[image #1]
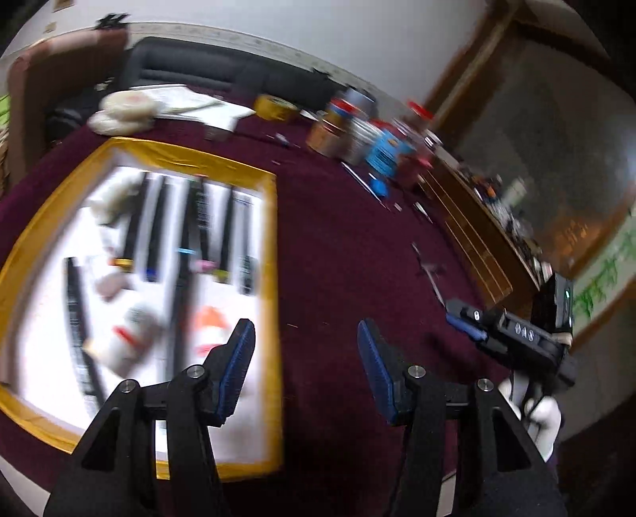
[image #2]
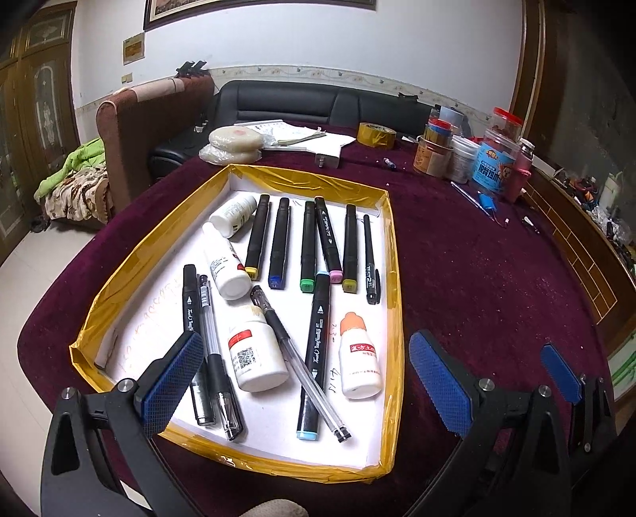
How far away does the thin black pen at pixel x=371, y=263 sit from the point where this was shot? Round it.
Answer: 10 in.
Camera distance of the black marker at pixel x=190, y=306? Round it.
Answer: 7 in.
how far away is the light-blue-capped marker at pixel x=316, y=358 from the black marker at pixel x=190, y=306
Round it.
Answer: 4 in.
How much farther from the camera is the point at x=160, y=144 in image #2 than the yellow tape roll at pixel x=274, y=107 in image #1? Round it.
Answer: 24 in.
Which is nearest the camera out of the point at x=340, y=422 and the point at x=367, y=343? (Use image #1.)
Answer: The point at x=367, y=343.
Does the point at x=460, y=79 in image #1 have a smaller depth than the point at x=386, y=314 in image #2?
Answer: Nope.
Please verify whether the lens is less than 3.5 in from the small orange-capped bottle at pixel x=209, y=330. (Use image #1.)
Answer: Nope.
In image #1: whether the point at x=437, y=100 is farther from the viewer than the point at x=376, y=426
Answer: Yep.
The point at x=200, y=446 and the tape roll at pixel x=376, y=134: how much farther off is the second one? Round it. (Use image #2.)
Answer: 19 in.
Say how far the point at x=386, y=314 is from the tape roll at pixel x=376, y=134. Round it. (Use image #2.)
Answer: 21 in.
